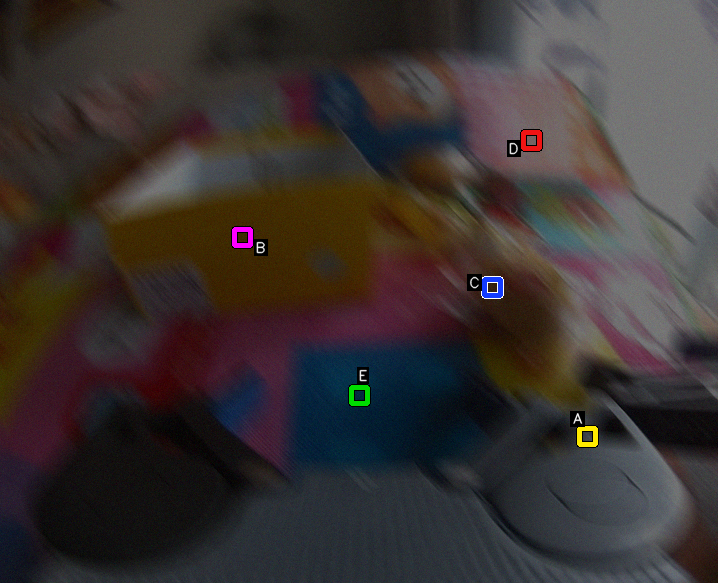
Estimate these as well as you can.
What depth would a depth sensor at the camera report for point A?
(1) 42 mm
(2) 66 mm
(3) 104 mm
(2) 66 mm

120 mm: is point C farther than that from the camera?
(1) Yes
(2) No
(1) Yes

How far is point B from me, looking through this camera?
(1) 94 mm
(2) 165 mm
(2) 165 mm

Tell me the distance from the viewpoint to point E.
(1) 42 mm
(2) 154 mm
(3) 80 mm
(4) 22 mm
(2) 154 mm

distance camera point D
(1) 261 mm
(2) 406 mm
(2) 406 mm

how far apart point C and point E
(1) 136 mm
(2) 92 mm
(2) 92 mm

